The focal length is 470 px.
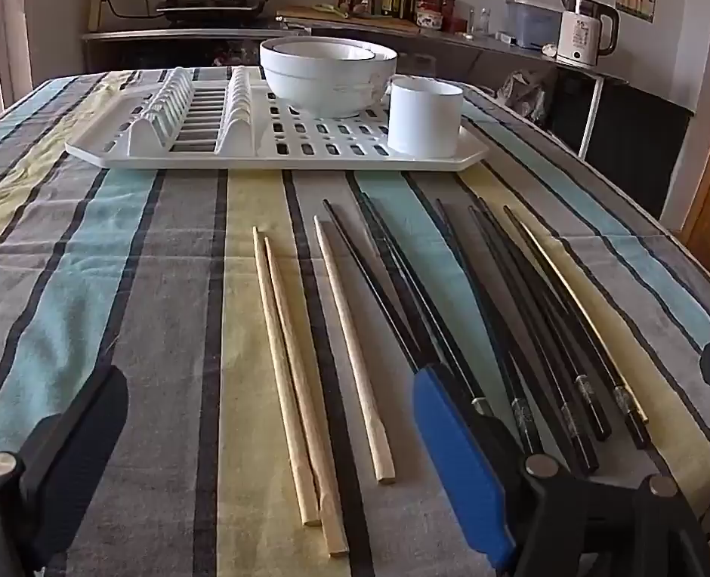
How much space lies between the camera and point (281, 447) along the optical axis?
0.557 feet

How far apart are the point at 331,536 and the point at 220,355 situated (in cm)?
9.8

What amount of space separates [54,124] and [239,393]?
0.425 m

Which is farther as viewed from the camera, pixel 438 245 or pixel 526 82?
pixel 526 82

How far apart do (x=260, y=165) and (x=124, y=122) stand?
0.611 feet

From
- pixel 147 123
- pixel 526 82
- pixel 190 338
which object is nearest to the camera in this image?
pixel 190 338

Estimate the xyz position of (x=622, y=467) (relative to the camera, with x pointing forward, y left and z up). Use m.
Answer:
(0.178, -0.127, -0.084)

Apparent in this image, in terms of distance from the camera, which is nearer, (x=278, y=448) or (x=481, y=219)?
(x=278, y=448)

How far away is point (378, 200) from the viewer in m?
0.344

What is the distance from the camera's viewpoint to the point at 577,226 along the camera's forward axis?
36.4cm

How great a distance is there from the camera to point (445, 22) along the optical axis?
4.791 ft

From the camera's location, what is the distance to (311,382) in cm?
19.8

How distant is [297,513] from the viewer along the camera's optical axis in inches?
5.84

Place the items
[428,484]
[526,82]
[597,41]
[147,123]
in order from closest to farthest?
[428,484]
[147,123]
[597,41]
[526,82]

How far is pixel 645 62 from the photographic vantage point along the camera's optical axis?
5.245ft

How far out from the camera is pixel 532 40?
140.4cm

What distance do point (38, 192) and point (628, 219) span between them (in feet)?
1.720

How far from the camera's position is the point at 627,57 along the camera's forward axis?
1595 millimetres

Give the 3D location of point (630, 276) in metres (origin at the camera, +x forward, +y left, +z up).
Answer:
(0.313, -0.213, 0.004)

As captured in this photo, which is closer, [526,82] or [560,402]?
[560,402]

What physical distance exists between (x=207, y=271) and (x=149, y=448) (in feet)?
0.385

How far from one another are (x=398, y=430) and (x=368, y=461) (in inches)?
0.79

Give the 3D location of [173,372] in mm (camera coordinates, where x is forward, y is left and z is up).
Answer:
(189, 77, -38)
